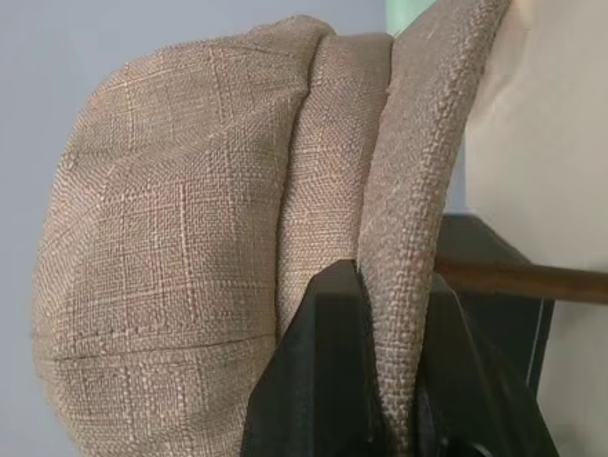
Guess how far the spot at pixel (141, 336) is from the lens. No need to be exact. 10 cm
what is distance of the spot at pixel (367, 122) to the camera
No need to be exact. 12 cm
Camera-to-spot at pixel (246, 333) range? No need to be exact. 10 cm
